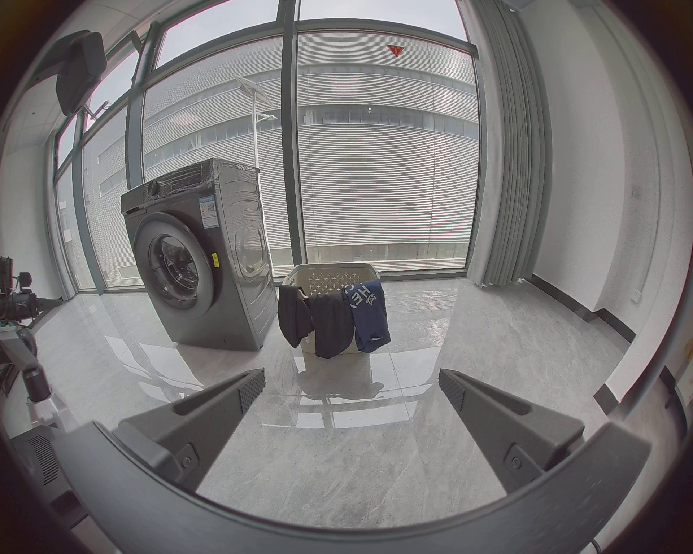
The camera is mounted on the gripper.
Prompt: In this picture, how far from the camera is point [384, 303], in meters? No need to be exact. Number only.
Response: 0.66

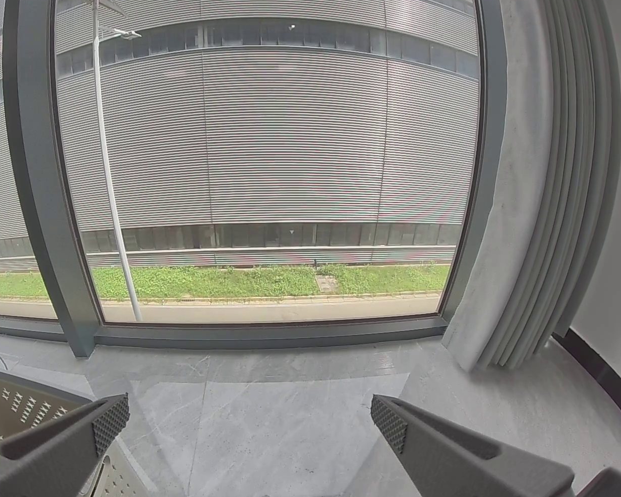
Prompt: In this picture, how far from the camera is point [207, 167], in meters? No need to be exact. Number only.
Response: 0.72

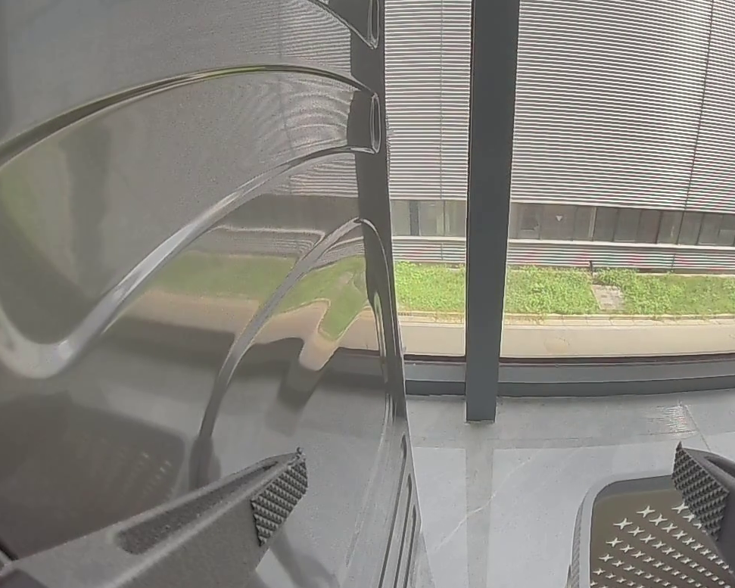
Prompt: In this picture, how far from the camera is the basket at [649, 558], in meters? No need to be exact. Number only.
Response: 0.34

